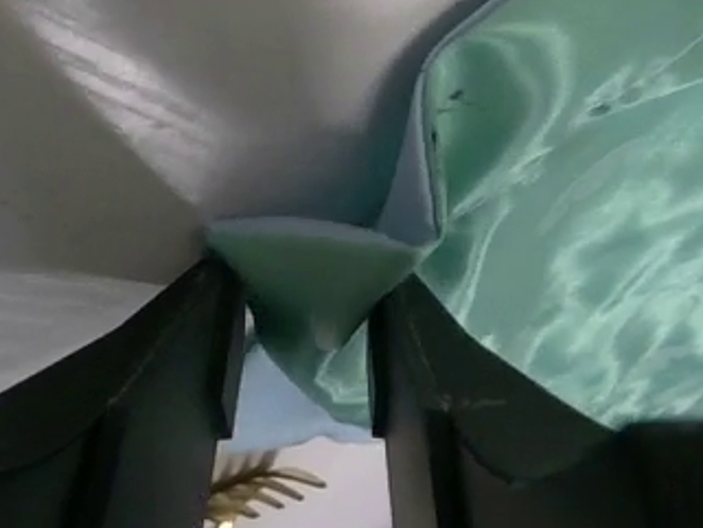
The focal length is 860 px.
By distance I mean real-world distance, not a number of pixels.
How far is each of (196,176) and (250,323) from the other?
0.116 ft

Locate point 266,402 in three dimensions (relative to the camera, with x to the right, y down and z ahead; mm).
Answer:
(-18, 28, 179)

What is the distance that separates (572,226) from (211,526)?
0.131 m

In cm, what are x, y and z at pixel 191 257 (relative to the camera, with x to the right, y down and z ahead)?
(-2.7, -0.1, 14.4)

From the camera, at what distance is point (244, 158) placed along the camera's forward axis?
12.9 centimetres

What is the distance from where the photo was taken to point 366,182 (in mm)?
150

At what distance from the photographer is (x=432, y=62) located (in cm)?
12.8

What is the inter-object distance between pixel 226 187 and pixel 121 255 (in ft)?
0.064

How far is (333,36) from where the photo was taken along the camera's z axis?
11.8 centimetres

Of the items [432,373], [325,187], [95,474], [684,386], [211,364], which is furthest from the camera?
[684,386]

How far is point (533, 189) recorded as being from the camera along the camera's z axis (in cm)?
16.9

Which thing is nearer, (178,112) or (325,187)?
(178,112)

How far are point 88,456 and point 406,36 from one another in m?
0.078

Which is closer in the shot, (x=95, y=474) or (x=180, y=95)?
(x=95, y=474)

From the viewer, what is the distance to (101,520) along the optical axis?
0.231ft

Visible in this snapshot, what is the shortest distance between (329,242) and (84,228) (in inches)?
1.42

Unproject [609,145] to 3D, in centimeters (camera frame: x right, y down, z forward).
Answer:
(5.2, -2.4, 17.2)

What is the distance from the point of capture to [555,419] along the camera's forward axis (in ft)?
0.276

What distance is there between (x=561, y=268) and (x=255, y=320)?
8.5 cm

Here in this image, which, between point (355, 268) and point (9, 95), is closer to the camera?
point (9, 95)

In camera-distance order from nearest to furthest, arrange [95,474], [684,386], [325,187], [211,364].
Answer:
[95,474], [211,364], [325,187], [684,386]

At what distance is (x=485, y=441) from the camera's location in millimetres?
76

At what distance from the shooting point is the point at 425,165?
0.138 metres
